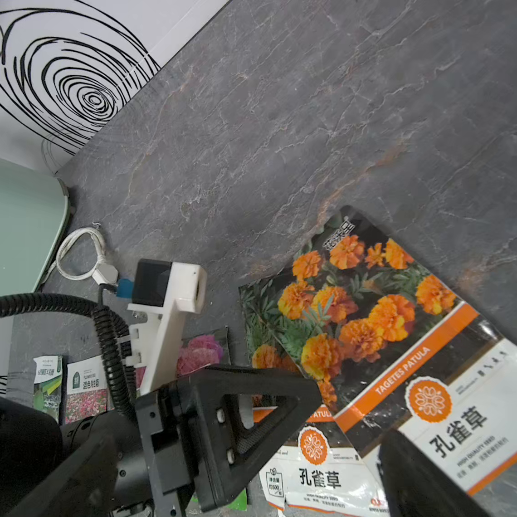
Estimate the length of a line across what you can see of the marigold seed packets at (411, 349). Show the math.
Actual span ≈ 11.6 cm
Edges: (342, 431), (458, 295)
Apparent span = sqrt((458 - 342)^2 + (431 - 295)^2) = 179 px
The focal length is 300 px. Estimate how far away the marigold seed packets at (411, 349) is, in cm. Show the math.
Depth = focal length * actual span / apparent span = 300 * 11.6 / 179 = 19.4 cm
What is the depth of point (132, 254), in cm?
43.1
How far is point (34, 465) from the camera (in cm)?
15.6
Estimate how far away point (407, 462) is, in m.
0.081
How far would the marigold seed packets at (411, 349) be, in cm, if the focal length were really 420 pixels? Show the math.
Depth = focal length * actual span / apparent span = 420 * 11.6 / 179 = 27.2 cm
